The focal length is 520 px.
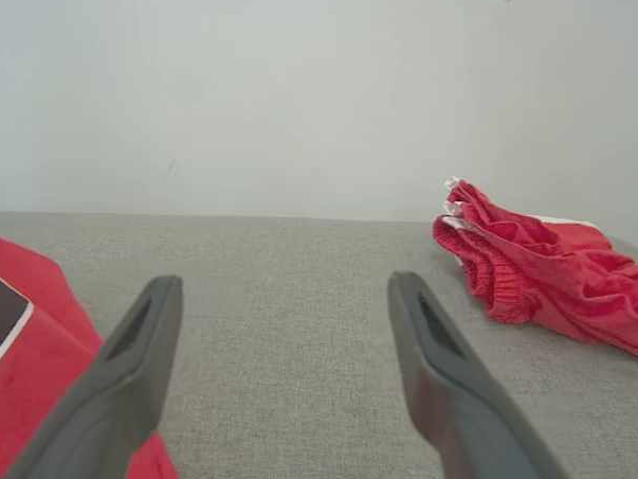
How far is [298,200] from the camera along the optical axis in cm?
67.4

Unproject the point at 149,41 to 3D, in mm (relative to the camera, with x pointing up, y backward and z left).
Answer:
(226, -603, 196)

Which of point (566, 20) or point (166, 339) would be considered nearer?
point (166, 339)

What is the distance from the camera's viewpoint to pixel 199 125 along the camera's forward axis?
638mm

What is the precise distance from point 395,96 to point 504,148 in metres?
0.150

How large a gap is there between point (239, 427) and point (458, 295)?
0.194 m

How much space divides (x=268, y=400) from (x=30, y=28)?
55.2 cm

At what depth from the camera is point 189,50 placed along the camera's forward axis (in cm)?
60.7

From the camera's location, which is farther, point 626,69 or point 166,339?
point 626,69

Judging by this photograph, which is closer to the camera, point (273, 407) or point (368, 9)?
point (273, 407)

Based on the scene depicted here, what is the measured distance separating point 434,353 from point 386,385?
20.8 centimetres

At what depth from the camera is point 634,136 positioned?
647 mm

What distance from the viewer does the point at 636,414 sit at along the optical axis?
0.282 metres

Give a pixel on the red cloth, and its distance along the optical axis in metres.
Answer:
(567, 278), 0.303 metres

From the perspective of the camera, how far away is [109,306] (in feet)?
1.094

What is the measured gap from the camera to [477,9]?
59.6 cm

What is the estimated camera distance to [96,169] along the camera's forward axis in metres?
0.657

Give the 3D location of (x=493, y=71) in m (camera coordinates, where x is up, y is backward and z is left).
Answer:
(0.193, -0.620, -0.198)
